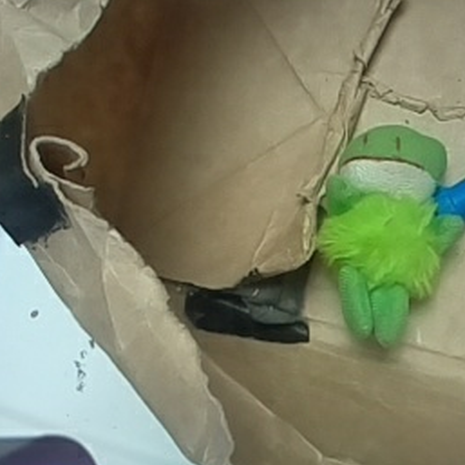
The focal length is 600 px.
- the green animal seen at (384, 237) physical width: 45 mm
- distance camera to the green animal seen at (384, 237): 200 mm
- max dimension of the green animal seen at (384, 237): 68 mm
